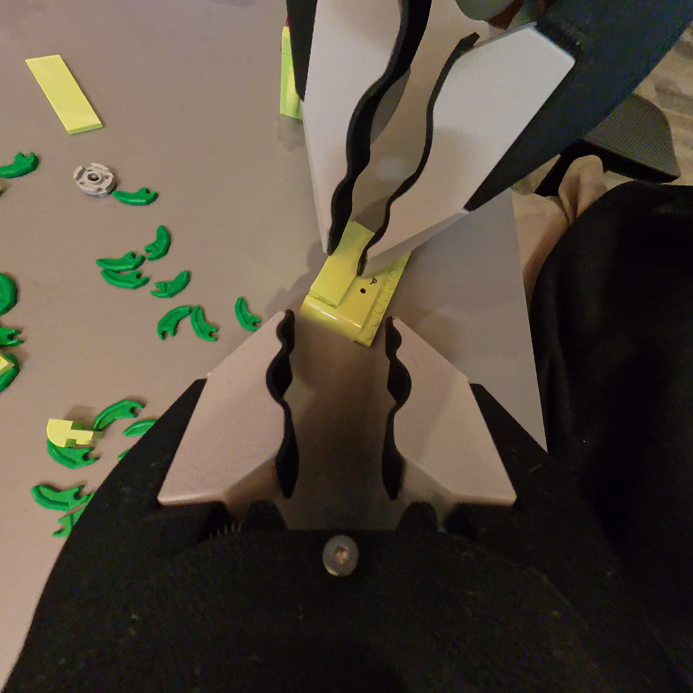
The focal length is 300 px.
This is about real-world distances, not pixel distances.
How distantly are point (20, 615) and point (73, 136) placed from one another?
21.0cm

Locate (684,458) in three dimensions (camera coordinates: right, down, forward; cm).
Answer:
(14.4, 4.7, 13.0)

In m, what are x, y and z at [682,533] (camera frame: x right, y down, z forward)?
(0.136, 0.076, 0.123)

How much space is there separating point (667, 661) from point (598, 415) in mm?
98

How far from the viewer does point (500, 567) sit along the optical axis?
49mm

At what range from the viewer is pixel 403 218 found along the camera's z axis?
4.45 inches

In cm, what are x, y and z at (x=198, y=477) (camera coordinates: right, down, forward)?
(-3.2, 2.8, 6.6)

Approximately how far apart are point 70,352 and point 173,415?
90mm

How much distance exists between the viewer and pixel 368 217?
7.23 inches

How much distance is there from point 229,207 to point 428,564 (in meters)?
0.179

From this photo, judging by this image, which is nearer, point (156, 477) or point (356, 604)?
point (356, 604)

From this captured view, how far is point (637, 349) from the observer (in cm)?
15.9

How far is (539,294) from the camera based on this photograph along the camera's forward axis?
210 mm

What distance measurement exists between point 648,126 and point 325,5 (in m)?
0.409

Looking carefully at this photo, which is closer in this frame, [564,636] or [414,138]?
[564,636]

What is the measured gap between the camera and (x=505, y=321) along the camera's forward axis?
18.6 centimetres

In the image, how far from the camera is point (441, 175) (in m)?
0.097

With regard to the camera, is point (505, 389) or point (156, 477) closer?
point (156, 477)

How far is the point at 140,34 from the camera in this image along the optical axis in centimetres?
18.2

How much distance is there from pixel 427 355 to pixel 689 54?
320.9cm

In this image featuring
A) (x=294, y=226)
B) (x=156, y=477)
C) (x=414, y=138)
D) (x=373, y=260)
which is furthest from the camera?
(x=414, y=138)

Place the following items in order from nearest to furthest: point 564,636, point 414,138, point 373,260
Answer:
point 564,636 < point 373,260 < point 414,138

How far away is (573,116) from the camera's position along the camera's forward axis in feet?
0.245
